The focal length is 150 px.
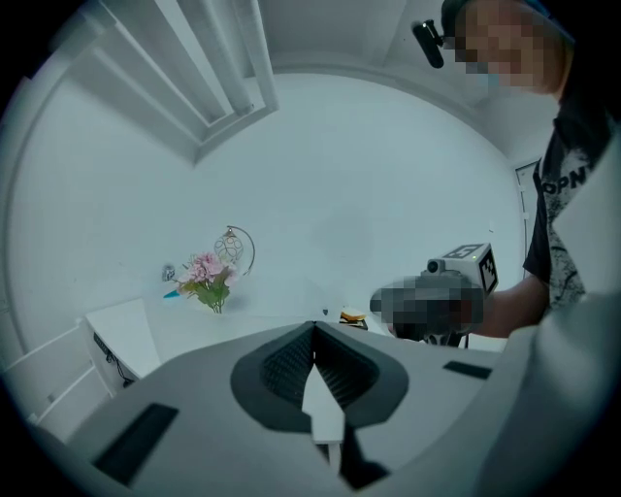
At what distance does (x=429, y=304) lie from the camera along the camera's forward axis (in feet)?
0.39

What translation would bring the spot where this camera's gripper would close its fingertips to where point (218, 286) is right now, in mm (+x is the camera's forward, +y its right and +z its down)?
(176, -211, 30)

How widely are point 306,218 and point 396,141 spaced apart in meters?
0.80

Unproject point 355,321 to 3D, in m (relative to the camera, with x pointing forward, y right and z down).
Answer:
(0.615, 0.203, 0.335)

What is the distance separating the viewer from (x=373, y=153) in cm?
74.8

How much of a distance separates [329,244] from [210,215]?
706mm

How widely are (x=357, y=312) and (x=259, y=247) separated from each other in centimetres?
60.7

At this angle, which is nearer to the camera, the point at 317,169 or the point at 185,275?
the point at 185,275

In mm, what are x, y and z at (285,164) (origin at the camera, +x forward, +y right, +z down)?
(748, -143, -473)

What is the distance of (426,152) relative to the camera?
746 millimetres

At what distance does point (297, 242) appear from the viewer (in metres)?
0.75

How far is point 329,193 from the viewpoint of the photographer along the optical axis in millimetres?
749

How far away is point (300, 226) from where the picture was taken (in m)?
0.75

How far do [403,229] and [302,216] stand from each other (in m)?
0.57

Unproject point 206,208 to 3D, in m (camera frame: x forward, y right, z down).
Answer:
(0.748, -0.626, -0.243)

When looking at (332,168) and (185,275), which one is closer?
(185,275)

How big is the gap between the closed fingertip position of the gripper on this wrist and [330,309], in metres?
0.70

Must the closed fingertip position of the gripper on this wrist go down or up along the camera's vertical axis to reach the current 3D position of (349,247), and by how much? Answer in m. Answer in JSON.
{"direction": "up", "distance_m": 0.063}

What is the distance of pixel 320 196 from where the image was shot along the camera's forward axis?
29.49 inches

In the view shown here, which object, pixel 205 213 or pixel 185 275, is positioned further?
pixel 205 213

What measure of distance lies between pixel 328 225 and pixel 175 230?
955mm

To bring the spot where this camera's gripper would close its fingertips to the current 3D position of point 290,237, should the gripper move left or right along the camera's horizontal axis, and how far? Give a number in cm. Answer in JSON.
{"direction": "left", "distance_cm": 11.5}

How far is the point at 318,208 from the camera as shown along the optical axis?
0.75 m

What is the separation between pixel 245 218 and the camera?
748 millimetres

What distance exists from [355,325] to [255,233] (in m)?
0.67
